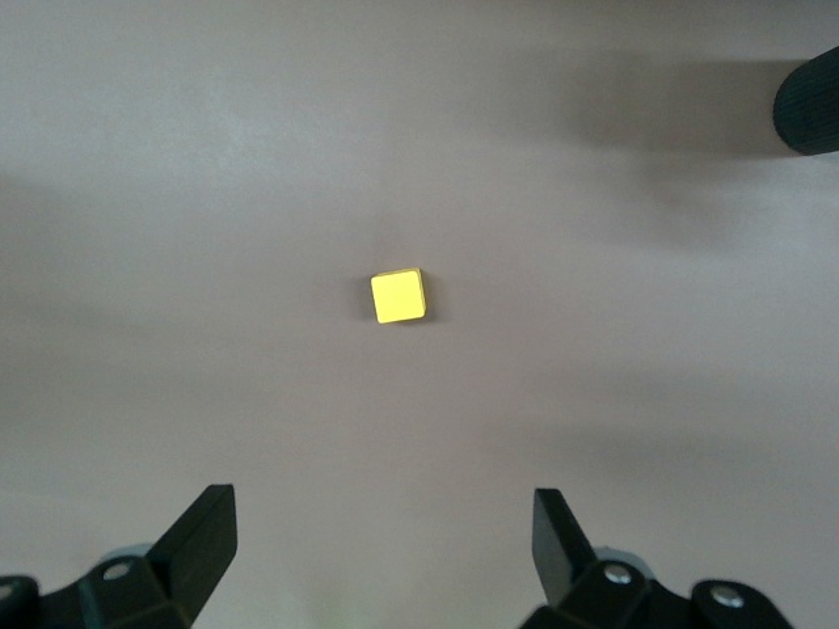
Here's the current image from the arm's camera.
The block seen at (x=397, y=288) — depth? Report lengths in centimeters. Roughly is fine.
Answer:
53 cm
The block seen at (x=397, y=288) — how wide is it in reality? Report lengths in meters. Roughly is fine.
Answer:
0.05 m
